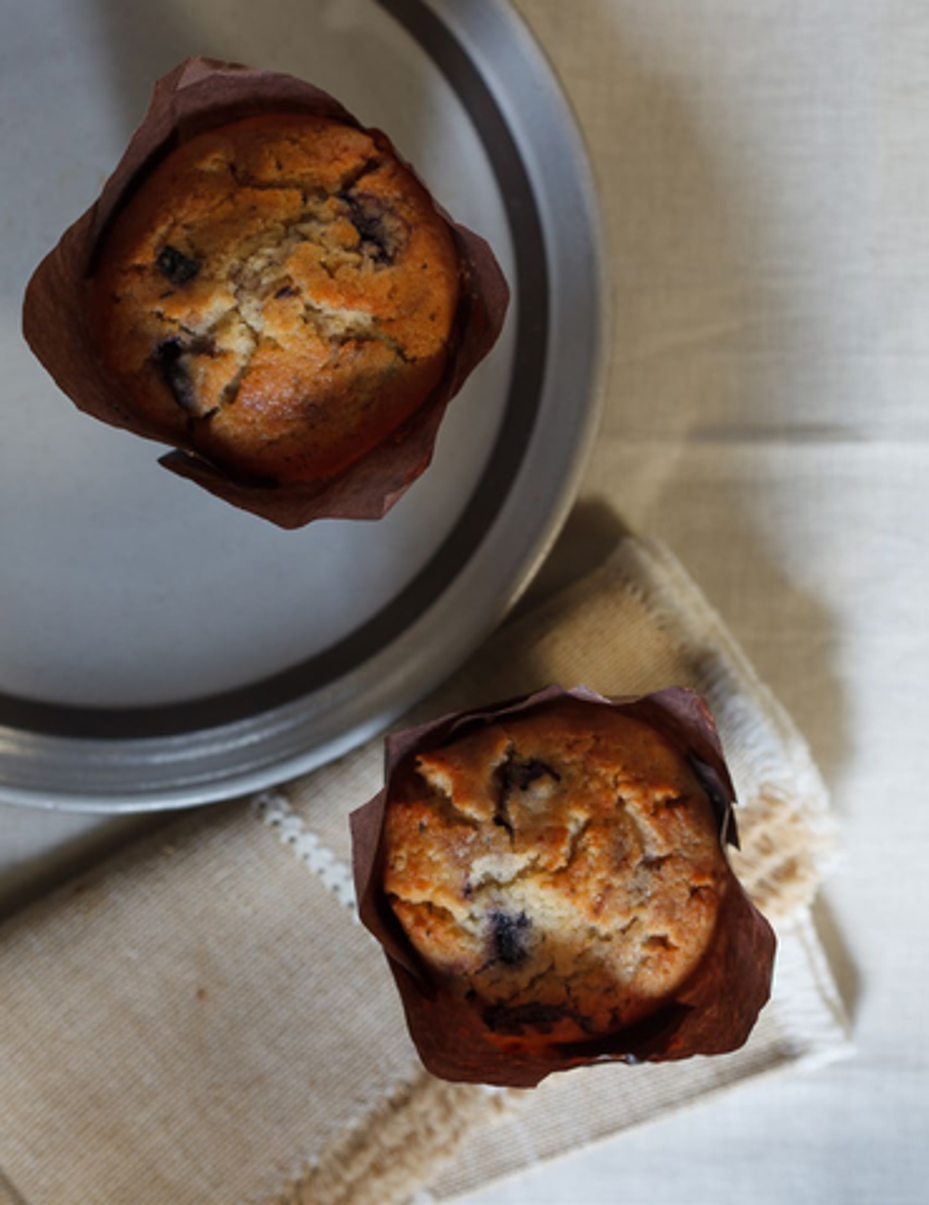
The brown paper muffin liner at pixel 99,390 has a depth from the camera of 13 inches.
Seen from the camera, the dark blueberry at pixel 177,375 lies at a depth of 13 inches.
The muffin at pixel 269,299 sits 13 inches from the camera.
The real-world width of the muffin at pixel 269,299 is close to 3 inches.
